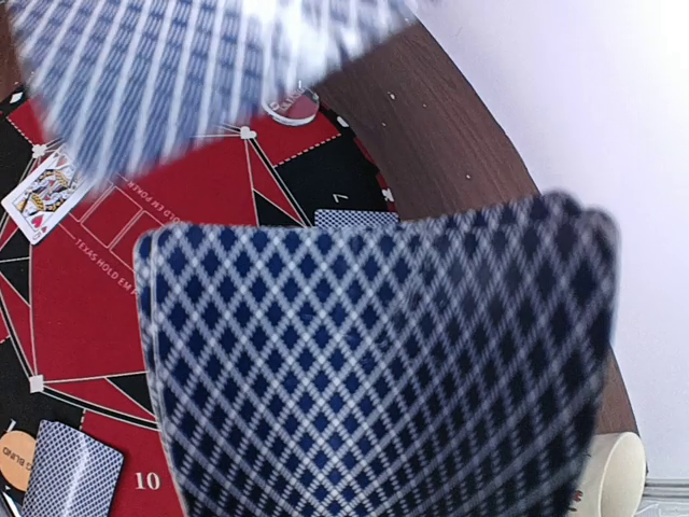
Tell me: the point at (573,73) or the point at (47,344), which is nearer the camera?
=> point at (47,344)
Find the distance between the point at (111,396) and the camera. Use cm. Leave out the unit.
=> 21.7
Which one is less deep in the scene, the point at (533,43) or the point at (324,180)?
=> point at (324,180)
What depth does the camera see the point at (124,374) at (cm)? Leave out the unit.
=> 22.6
